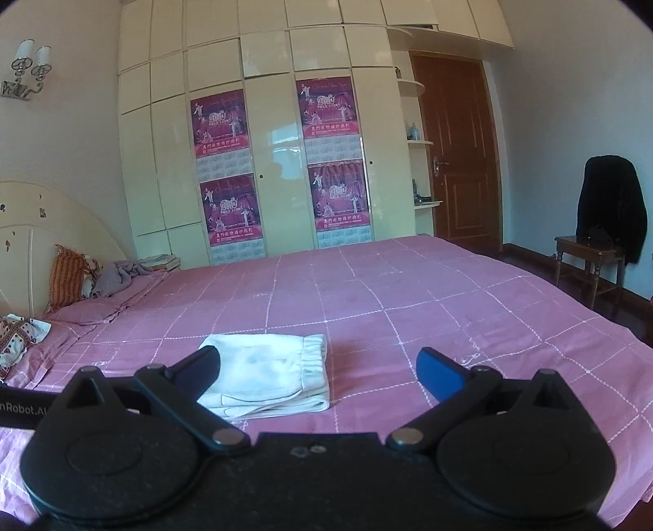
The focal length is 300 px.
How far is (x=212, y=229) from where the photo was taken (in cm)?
203.4

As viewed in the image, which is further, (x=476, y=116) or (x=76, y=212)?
(x=476, y=116)

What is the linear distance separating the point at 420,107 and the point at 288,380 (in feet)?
8.579

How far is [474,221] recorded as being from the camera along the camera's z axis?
2.677 metres

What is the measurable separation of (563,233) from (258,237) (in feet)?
8.102

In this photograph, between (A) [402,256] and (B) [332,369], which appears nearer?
(B) [332,369]

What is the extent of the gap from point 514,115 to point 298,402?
3.021 m

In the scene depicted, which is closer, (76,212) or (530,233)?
(76,212)

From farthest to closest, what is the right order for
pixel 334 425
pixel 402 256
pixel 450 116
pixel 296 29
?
pixel 450 116 > pixel 296 29 > pixel 402 256 > pixel 334 425

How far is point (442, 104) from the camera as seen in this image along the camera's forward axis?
227.3 centimetres

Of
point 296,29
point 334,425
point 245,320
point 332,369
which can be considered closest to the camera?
point 334,425

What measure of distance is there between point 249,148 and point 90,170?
1.086 meters

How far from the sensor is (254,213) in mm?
2031

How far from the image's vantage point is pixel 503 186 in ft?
8.367

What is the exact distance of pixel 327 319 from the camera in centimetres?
78.0

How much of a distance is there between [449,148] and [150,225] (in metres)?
2.600

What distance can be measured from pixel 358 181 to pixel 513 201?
1.739 m

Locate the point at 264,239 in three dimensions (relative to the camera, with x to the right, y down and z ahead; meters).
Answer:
(-0.396, -0.264, 2.098)

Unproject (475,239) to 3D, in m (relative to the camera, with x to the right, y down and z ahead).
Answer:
(1.535, -0.383, 2.729)

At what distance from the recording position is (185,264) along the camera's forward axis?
2.088m

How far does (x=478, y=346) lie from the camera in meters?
0.549

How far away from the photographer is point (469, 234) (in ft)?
8.885

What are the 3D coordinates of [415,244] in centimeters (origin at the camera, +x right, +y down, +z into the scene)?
(45.0, -15.8, 139.6)
